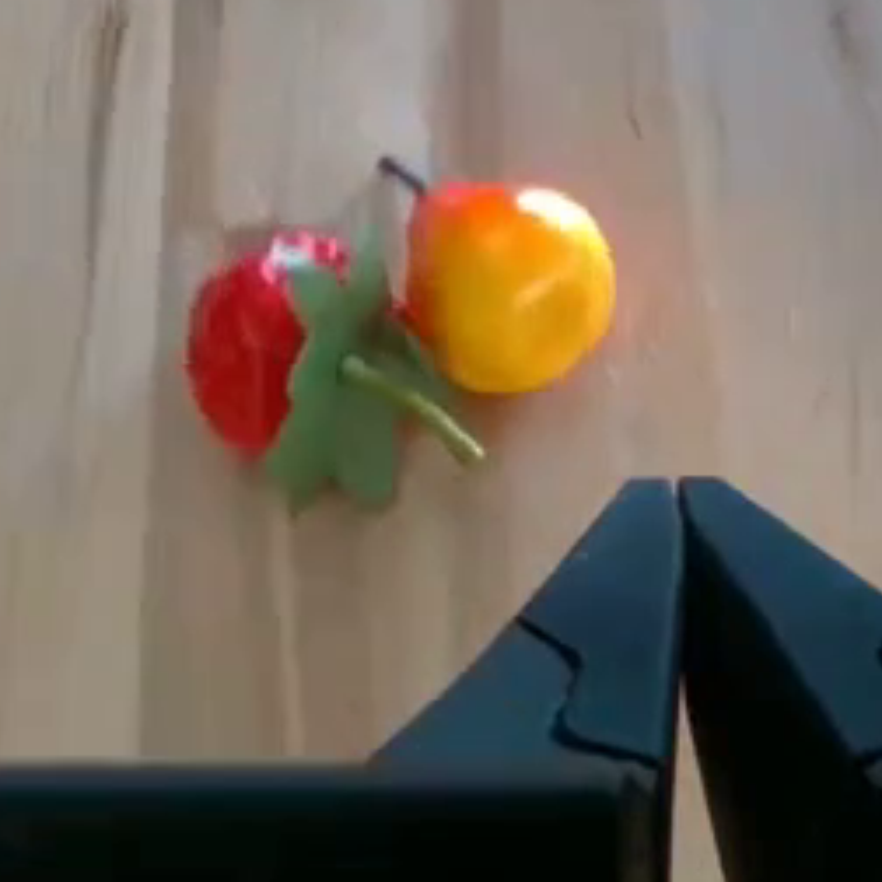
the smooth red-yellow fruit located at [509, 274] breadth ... 0.030 m
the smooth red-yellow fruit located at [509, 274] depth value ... 0.161 m
